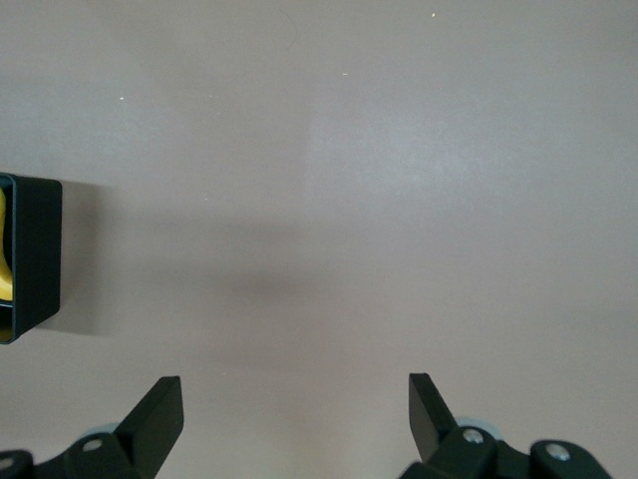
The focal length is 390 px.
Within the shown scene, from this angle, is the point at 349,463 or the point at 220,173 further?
the point at 349,463

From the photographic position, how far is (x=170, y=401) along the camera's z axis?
0.139 meters

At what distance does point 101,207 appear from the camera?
61.3 centimetres

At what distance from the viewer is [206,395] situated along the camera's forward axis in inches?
25.72

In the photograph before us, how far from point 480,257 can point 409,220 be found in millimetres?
126

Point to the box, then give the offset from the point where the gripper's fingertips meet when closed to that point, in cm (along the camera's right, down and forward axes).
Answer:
[32, 254], offset (-40.8, -4.0, 38.9)

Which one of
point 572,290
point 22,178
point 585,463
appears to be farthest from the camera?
point 572,290

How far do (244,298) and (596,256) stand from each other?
0.549 meters

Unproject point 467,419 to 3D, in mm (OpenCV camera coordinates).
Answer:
(239, 294, 630)

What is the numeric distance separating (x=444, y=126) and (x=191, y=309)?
488mm

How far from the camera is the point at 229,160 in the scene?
1.941 ft

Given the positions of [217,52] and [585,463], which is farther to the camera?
[217,52]

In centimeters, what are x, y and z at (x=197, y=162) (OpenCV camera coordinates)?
(-19.1, -12.2, 59.4)

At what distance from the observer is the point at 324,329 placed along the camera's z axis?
624mm

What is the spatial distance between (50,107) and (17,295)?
0.291 meters

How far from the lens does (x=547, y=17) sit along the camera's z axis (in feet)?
1.763

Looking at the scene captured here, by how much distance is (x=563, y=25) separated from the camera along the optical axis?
538mm

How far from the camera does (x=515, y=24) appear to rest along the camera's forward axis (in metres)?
0.541
